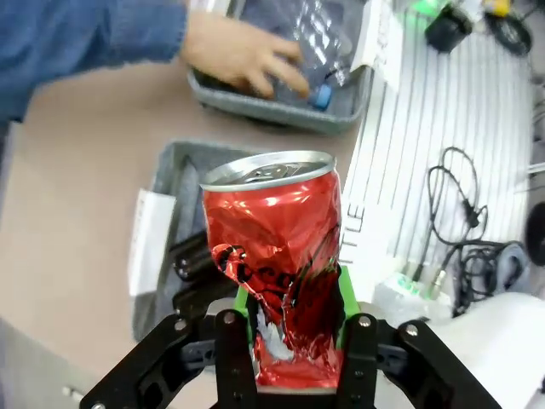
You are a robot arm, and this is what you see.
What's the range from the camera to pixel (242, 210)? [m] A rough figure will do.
Pixel (242, 210) sits about 0.10 m away.
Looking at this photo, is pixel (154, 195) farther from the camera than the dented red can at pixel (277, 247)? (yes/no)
yes
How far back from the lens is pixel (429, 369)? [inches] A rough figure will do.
3 in.
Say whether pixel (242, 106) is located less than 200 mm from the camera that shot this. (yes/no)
no
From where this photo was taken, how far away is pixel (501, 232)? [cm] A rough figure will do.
The depth is 58 cm.
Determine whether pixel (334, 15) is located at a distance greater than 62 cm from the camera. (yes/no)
no
